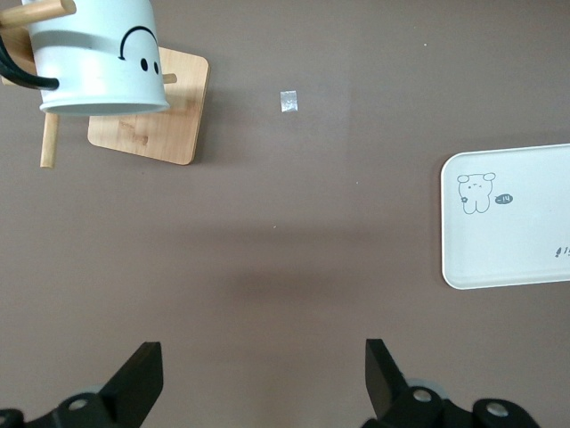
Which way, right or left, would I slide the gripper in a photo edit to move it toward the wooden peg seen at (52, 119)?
left
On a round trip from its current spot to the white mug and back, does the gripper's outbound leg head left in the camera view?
yes
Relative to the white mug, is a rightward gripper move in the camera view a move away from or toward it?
away from
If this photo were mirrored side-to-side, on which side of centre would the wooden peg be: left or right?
right
